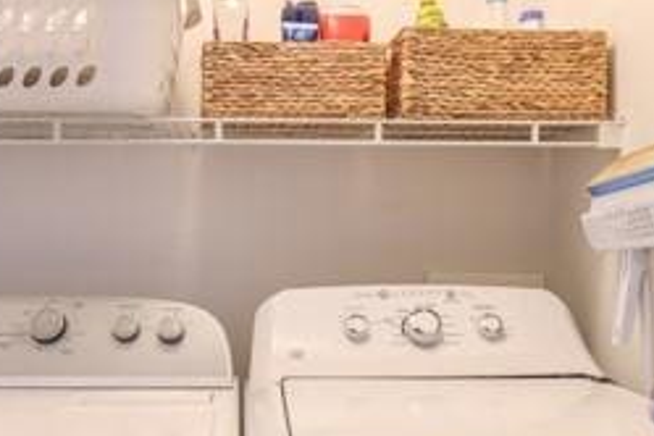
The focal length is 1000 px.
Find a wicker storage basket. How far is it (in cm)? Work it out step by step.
Position in the image: (500, 74)
Opposite edges: (390, 74), (610, 74)
Size in the image = 610 - 390 = 220 px
Physical size: about 37.0 cm
Distance = focal length * physical size / size in the image = 1000 * 37.0 / 220 = 168.2 cm
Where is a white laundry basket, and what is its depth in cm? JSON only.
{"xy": [24, 35], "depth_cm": 160.3}
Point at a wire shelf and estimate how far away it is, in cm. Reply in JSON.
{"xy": [224, 132], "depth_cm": 174.8}
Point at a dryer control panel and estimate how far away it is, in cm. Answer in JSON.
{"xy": [48, 345], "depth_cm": 175.9}
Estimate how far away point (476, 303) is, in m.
1.729
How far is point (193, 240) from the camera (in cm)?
200.8
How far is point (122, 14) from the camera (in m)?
1.604
